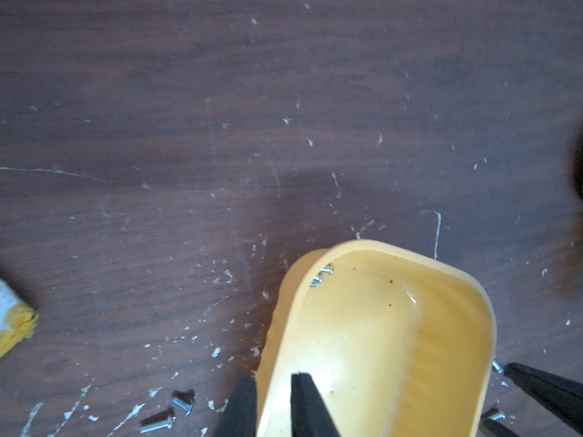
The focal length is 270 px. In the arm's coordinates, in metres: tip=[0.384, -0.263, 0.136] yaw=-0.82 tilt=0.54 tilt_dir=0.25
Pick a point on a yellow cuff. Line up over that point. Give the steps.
Yellow cuff: pixel (21, 319)
Going straight down, the gripper lands at: (227, 304)
Error right in the picture ~ -0.128 m
Error up in the picture ~ 0.002 m
Picture right, in the arm's axes = (cos(yaw), sin(yaw)) = (cos(-0.82), sin(-0.82)) = (0.682, -0.731)
Picture up, in the arm's axes = (-sin(yaw), cos(yaw)) = (0.731, 0.682)
Move = error right * picture right + error up * picture up = -0.128 * (0.682, -0.731) + 0.002 * (0.731, 0.682) = (-0.086, 0.095) m
Goal = tip + move = (0.384, -0.263) + (-0.086, 0.095) = (0.298, -0.168) m
Distance to move = sqrt((-0.086)**2 + 0.095**2) = 0.128 m
Lined up before the move (within 0.02 m)? 0.128 >= 0.02, so no
